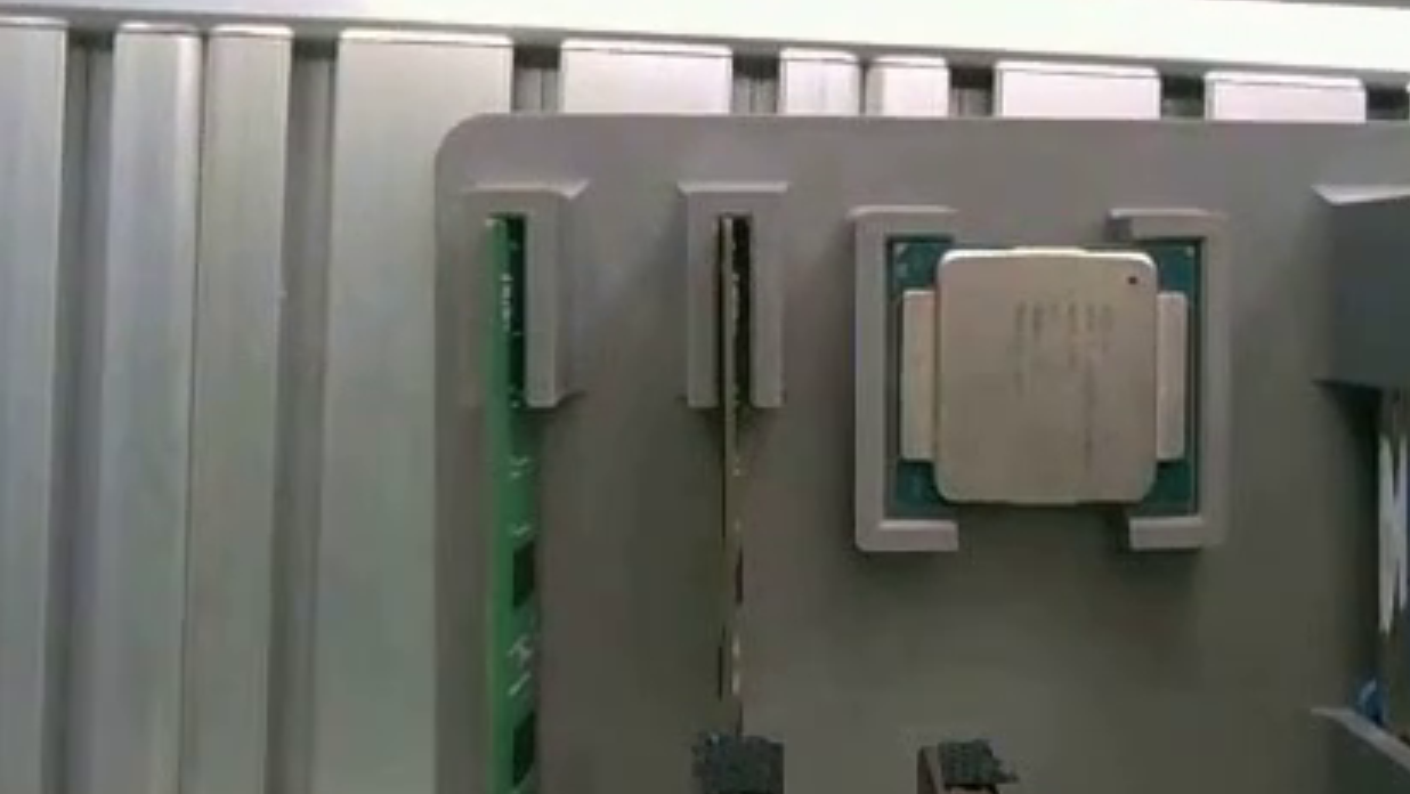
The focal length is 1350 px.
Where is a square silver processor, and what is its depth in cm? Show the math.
Location: (1048, 330)
Edges: (1047, 248), (1047, 504)
Apparent size = 504 − 248 = 256 px
True size ≈ 4.4 cm
Depth = focal length × true size / apparent size = 1350 × 4.4 / 256 = 23.2 cm
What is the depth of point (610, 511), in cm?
23.7
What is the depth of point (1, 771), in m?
0.239
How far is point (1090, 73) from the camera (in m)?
0.251
